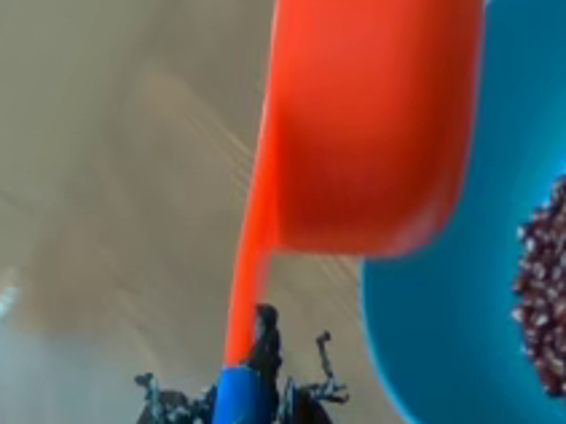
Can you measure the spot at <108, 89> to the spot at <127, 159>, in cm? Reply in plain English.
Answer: The spot at <108, 89> and the spot at <127, 159> are 13.9 cm apart.
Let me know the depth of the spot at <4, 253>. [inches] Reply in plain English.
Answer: The estimated depth of the spot at <4, 253> from the camera is 41.5 in.
